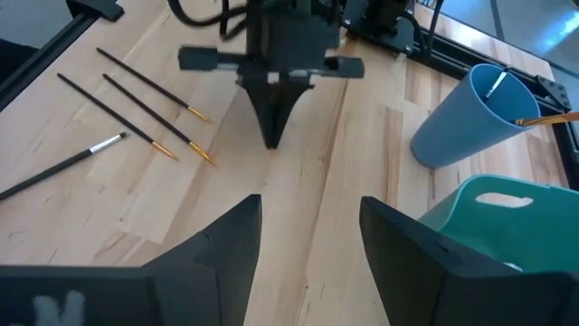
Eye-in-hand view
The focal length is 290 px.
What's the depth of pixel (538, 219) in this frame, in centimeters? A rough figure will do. 29
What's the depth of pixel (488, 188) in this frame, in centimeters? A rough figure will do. 26
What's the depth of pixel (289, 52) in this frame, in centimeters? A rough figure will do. 23
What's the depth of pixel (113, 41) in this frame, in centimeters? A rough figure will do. 36
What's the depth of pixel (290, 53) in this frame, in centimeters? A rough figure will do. 23
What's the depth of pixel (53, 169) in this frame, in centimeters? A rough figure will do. 27
